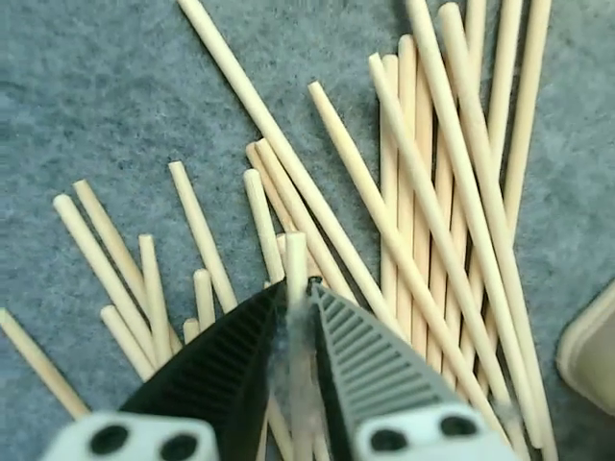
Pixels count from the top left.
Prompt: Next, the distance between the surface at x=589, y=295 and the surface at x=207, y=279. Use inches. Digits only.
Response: 5.6

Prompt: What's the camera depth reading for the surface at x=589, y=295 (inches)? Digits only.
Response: 6.4

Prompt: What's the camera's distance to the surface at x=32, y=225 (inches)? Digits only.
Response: 5.8

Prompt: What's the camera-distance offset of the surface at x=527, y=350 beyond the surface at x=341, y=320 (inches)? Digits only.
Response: 1.9

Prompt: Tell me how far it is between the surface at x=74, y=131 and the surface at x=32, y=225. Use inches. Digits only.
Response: 1.4

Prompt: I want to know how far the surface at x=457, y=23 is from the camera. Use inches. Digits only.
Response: 5.1

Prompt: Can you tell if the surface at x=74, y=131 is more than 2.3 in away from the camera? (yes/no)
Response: Yes

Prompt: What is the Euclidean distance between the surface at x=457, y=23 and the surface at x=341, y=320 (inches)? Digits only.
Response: 3.7

